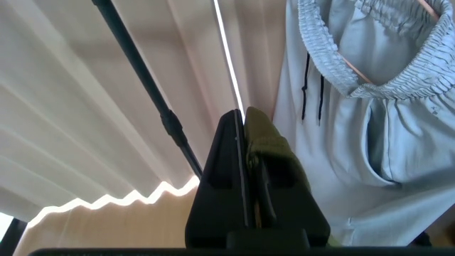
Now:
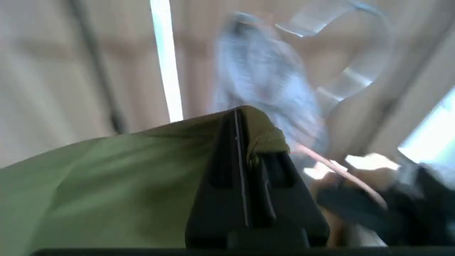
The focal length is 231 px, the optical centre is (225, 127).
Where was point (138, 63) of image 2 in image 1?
[193, 50]
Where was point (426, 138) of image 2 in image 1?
out of view
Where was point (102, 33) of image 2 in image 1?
[148, 21]
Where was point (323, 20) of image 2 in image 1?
out of view
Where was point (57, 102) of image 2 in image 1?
[118, 103]
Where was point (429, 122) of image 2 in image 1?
out of view
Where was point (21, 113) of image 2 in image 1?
[90, 117]
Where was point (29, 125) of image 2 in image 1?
[99, 128]
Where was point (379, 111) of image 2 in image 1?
out of view
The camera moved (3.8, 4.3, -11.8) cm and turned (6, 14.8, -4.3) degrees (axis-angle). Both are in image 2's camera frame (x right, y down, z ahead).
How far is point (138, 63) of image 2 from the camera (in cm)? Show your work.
In image 1: (193, 50)
Lens distortion: small
With the camera's turn undone = (193, 50) rotated by (-6, -14.8, 4.3) degrees = (136, 67)
Disparity in y = 67 − 63 = 4 px, too small to triangulate
Estimated depth ≈ 65.6 cm
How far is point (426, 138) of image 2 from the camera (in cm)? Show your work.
In image 1: out of view, so can't triangulate
Estimated depth ≈ 120.1 cm
